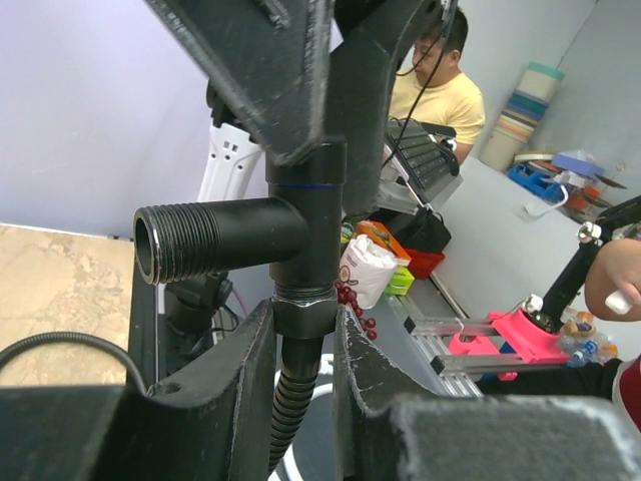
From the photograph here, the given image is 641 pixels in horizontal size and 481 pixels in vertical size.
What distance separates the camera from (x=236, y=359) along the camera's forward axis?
3.41 inches

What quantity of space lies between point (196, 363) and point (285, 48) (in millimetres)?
79

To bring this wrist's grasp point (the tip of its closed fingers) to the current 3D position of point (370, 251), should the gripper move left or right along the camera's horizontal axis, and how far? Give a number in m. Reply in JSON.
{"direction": "right", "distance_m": 0.099}

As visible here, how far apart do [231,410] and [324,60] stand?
0.084m

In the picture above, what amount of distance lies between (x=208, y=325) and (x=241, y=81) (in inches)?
22.22

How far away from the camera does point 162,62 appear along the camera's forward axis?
660 mm

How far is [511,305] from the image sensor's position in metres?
2.475

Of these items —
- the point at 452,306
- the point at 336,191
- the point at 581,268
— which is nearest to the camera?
the point at 336,191

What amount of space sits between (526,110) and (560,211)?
2.332 feet

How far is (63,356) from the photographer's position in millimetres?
505

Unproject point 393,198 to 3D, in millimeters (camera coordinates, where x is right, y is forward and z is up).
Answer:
(254, 1501, 172)

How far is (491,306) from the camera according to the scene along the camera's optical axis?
8.518ft

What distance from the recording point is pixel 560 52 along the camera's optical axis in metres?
2.466

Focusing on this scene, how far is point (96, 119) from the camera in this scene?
672mm

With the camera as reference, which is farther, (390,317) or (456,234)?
(456,234)

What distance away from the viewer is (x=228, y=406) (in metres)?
0.067

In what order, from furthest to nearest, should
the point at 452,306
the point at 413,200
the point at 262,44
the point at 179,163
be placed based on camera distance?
1. the point at 452,306
2. the point at 413,200
3. the point at 179,163
4. the point at 262,44

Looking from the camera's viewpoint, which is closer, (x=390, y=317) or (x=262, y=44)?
(x=262, y=44)

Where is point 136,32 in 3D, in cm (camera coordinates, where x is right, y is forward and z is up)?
(-30.8, 62.5, 34.1)

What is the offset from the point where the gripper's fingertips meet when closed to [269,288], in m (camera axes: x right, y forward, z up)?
(-0.108, 0.647, -0.066)

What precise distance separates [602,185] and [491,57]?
998 millimetres

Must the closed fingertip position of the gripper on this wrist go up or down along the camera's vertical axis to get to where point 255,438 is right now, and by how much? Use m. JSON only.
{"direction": "down", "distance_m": 0.023}

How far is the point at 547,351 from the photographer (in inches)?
35.19

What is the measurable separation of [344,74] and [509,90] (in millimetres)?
2808

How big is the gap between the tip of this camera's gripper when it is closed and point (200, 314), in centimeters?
47.9

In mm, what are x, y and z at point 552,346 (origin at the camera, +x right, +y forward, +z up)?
(521, 894, -237)

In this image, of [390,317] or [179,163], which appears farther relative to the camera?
[390,317]
